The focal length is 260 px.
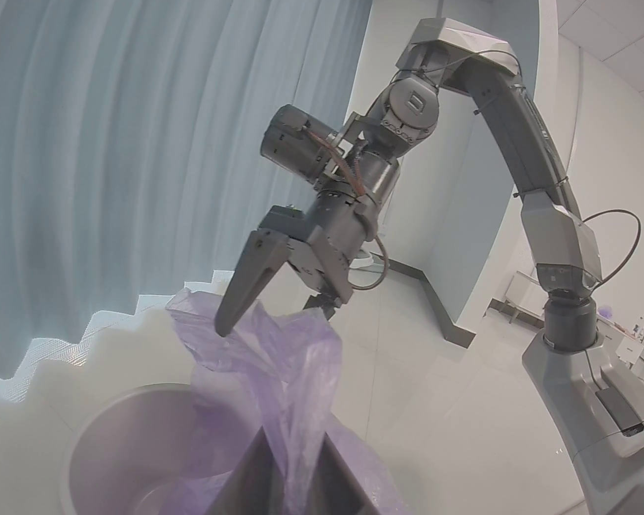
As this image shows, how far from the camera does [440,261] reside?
184.6 cm

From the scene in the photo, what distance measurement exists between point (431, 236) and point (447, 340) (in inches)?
45.43

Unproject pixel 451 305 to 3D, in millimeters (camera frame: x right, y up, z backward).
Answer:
(720, -251, -1337)

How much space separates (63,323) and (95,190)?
33.6 cm

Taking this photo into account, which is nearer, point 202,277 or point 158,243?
point 158,243

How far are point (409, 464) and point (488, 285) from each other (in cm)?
92.5

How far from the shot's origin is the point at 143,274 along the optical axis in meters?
0.680

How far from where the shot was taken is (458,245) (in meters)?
1.547

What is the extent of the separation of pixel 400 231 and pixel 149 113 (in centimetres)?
202.5

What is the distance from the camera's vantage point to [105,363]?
19.70 inches

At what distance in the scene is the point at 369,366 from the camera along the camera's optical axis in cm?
83.5

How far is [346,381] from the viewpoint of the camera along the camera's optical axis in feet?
2.413

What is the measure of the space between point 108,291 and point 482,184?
185.9 cm

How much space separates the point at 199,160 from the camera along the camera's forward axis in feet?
2.403

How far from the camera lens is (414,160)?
2044 millimetres

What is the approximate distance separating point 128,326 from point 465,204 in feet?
6.404

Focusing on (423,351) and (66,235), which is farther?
(423,351)

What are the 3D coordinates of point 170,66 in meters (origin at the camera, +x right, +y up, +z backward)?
(-0.360, 0.499, -0.498)

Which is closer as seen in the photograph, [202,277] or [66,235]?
[66,235]

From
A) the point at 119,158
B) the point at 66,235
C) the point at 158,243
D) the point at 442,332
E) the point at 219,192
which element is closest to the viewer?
the point at 66,235

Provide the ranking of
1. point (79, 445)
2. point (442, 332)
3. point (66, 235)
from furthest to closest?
1. point (442, 332)
2. point (66, 235)
3. point (79, 445)

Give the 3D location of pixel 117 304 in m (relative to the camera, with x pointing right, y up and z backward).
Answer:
(-0.604, -0.127, -0.601)

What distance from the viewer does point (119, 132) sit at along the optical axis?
469mm
